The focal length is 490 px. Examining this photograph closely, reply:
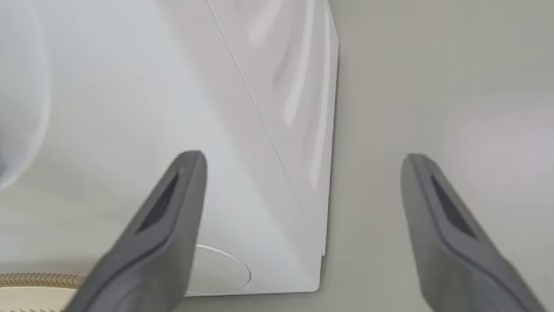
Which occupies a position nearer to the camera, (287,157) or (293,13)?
(287,157)

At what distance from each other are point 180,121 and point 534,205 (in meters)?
0.361

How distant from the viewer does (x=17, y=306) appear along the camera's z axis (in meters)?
0.502

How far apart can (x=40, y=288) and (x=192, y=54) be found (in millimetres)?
304

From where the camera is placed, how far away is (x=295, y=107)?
473 millimetres

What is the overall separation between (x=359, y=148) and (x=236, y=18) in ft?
0.999

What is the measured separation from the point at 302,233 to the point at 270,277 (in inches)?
2.08

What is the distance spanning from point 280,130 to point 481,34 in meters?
0.406

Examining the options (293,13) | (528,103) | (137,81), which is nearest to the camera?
(137,81)

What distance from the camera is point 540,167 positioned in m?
0.513

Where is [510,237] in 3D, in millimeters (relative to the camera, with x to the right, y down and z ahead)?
(220, 76, 476)

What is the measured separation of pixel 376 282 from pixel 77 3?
36.9 cm

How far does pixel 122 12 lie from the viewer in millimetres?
264

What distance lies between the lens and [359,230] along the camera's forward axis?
0.540m

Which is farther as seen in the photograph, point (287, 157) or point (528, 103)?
point (528, 103)

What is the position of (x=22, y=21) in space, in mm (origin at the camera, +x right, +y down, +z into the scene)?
(-152, -79, 290)

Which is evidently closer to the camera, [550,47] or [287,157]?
[287,157]

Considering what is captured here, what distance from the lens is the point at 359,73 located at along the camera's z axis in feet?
2.318

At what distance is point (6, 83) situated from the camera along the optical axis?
1.120 ft

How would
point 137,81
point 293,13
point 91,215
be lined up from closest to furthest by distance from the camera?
1. point 137,81
2. point 91,215
3. point 293,13

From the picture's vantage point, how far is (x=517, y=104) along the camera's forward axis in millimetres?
575

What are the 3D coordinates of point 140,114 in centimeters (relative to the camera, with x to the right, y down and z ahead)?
(-8.8, -2.7, 32.6)

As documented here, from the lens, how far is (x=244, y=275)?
0.473m
